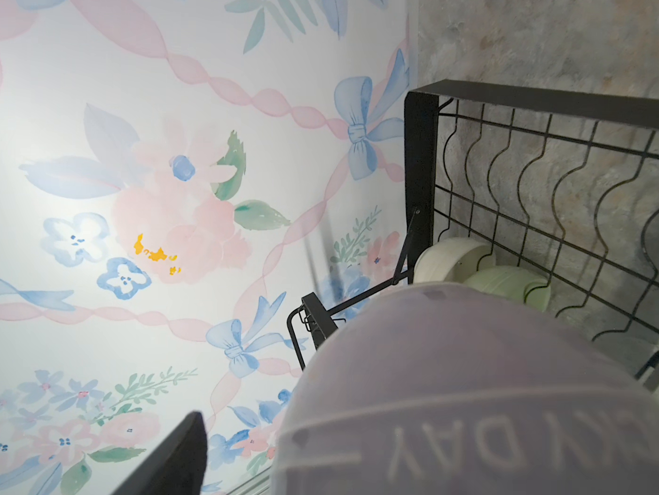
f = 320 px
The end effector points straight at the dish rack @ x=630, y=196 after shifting 25 centimeters to the right and 1 centimeter up.
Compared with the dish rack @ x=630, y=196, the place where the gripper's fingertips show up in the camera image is lower.
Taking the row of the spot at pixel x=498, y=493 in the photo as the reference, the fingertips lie above it.
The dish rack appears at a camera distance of 27 centimeters.
